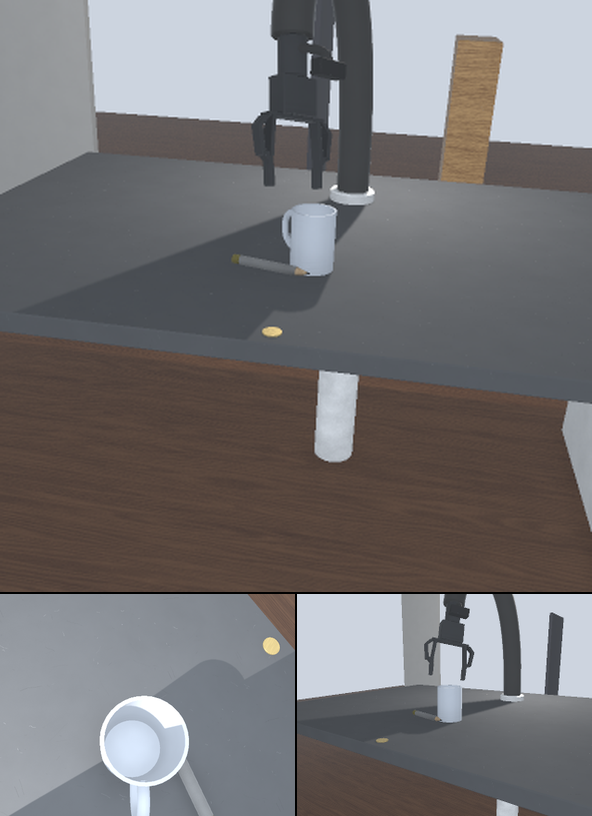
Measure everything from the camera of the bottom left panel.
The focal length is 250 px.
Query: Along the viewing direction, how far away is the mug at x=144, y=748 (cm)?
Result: 27.4 cm
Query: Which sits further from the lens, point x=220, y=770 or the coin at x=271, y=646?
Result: The coin at x=271, y=646
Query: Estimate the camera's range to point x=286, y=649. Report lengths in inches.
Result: 13.5 in
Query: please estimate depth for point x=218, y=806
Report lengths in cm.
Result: 27.6 cm
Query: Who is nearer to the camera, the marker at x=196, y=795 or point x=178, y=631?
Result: The marker at x=196, y=795
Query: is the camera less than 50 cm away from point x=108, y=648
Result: Yep
